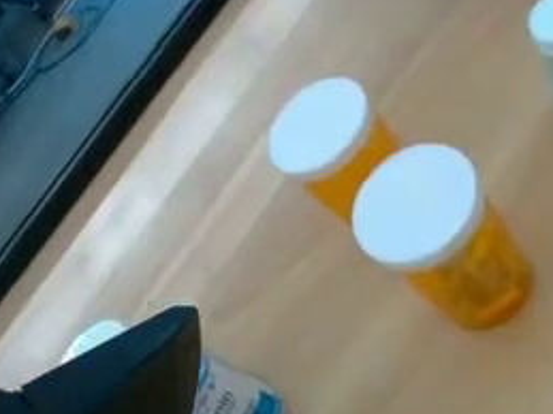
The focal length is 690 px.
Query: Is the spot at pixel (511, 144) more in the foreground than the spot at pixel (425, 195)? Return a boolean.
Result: false
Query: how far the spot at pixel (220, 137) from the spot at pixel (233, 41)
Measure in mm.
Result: Just about 99 millimetres.
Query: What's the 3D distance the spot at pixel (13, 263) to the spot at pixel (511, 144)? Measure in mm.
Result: ~411 millimetres
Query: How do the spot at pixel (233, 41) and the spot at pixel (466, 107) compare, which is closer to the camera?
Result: The spot at pixel (466, 107) is closer.
